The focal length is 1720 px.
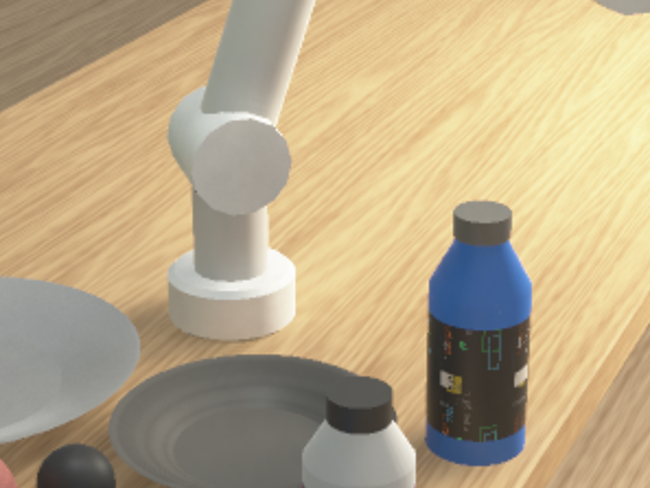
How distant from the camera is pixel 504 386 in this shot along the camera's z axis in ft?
2.948

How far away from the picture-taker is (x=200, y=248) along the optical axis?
41.07 inches

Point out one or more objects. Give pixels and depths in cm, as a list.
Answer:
- plate (226, 425): 94.6 cm

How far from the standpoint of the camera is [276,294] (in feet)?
3.418

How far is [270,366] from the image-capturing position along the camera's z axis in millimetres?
981
